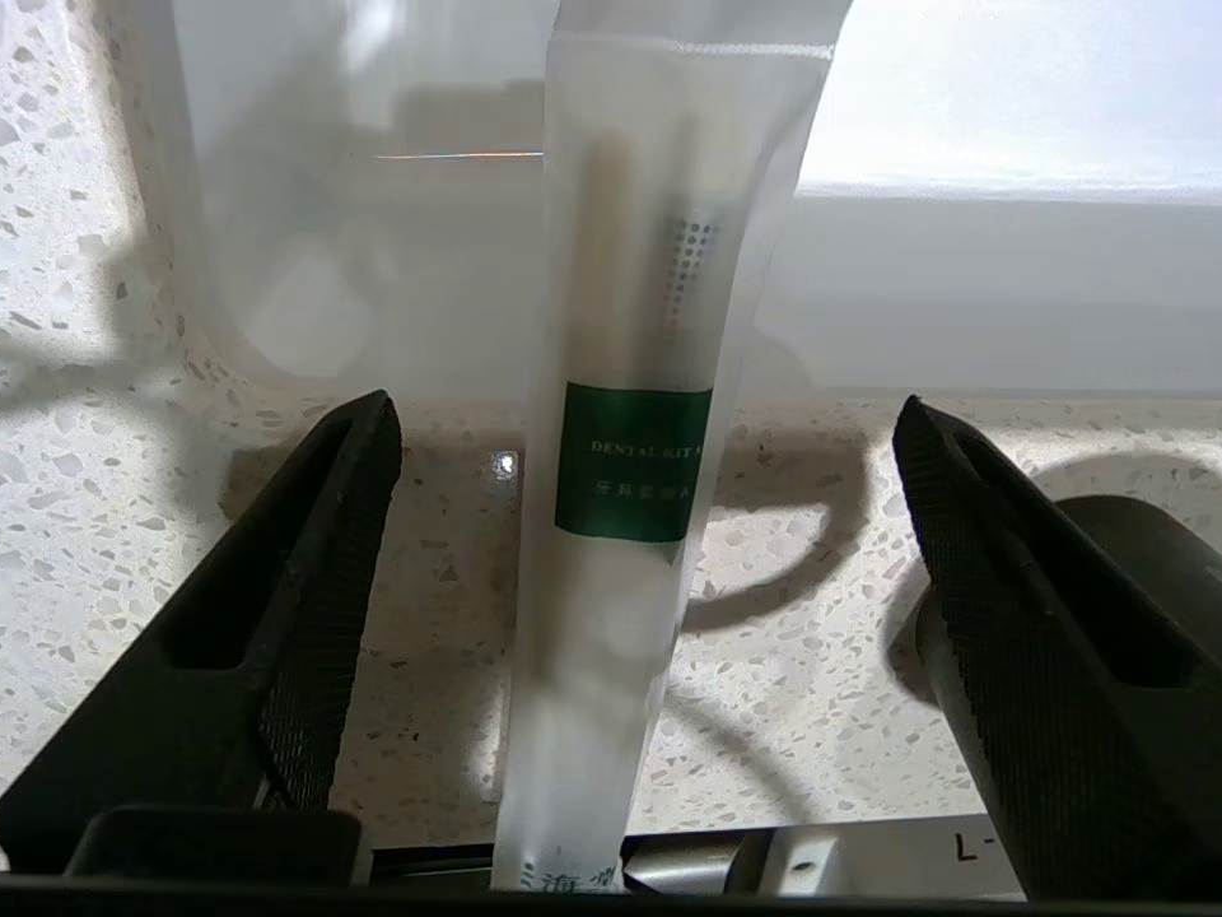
[request] For the translucent white packet located at [686, 78] and the green label located at [635, 431], which is farther from the camera?
[reply] The green label.
[request] 5.2 centimetres: is the green label located at [635, 431] wider than that? Write 1 for yes and 0 for no.
[reply] 0
[request] how far away is the translucent white packet located at [686, 78] from the green label located at [635, 431]
[reply] Roughly 5.2 centimetres.
